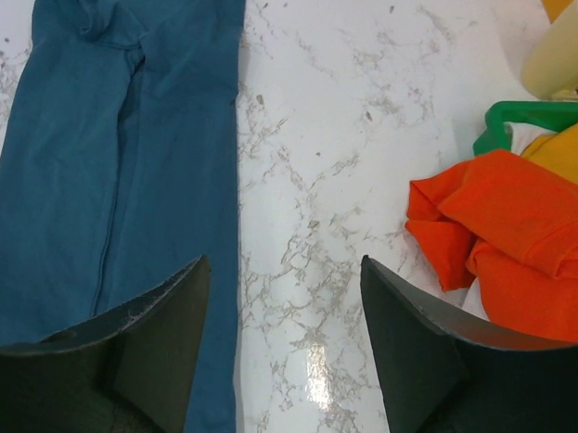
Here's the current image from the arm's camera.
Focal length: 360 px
How far away does the spot at pixel (310,207) sit from the point where this was shot?
A) 0.384m
B) 0.193m
C) 0.137m
D) 0.272m
A
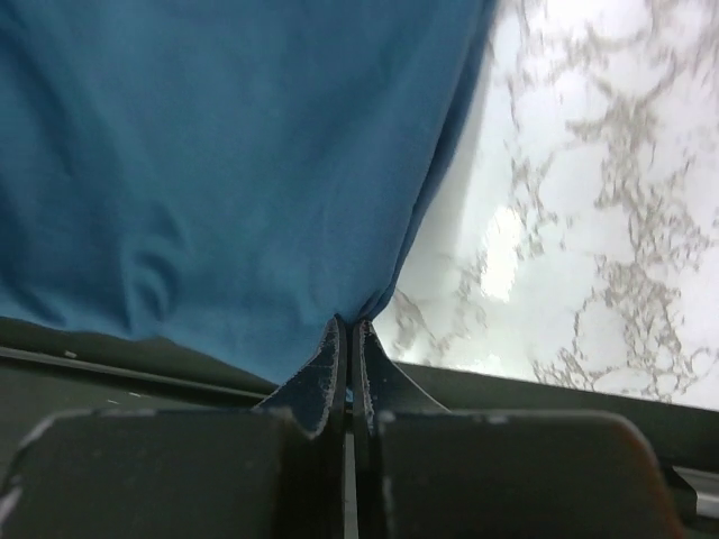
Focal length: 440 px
How far away does the spot at pixel (372,295) sit from the point where this was shot?
A) 0.171m
B) 0.275m
A
